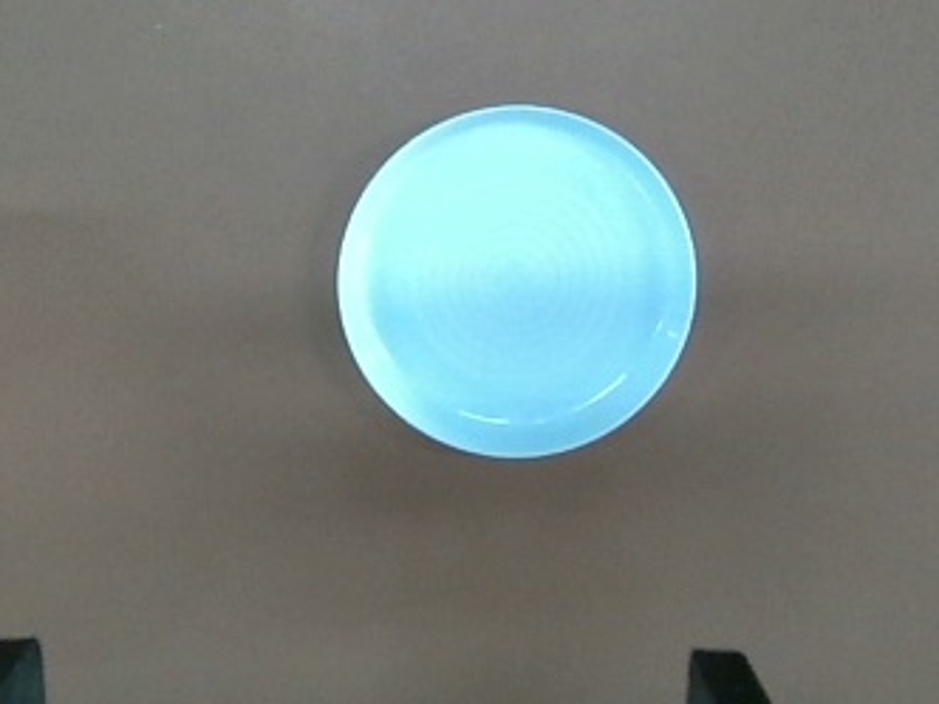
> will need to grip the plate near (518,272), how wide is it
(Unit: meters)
It's about 0.186 m across.
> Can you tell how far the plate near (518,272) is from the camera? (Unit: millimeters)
581 mm, roughly.
